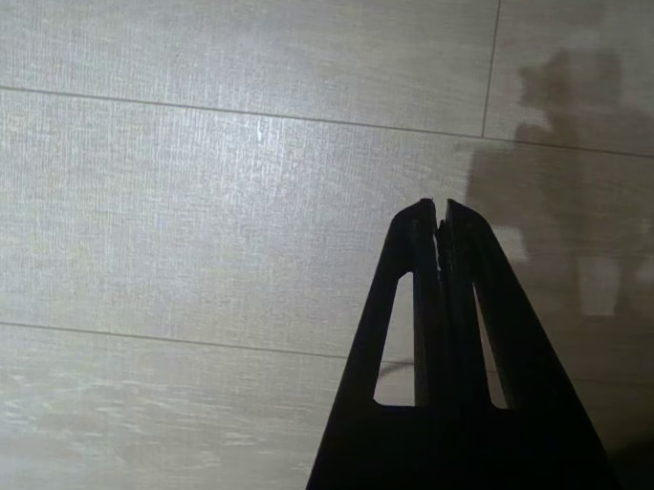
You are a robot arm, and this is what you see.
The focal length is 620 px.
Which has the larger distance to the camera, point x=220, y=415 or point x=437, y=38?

Point x=220, y=415.

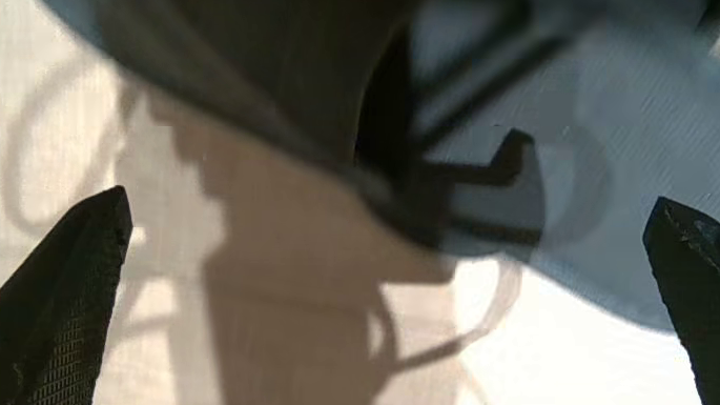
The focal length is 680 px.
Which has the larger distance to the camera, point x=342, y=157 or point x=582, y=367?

Point x=582, y=367.

